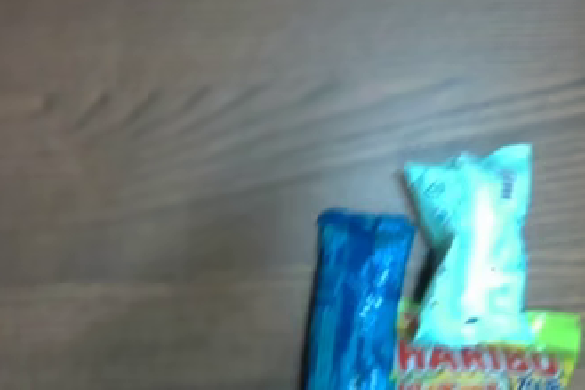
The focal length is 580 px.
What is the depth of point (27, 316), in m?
0.37
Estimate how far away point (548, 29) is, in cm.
39.3
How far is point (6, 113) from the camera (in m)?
0.36
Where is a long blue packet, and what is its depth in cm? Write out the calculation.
Pixel: (365, 241)
Endpoints: (307, 359), (390, 369)
Size in the image = √((390 - 307)² + (369 - 359)²) = 84 px
Actual size ≈ 5.3 cm
Distance from the camera = focal length · actual size / size in the image = 580 · 5.3 / 84 = 36.6 cm
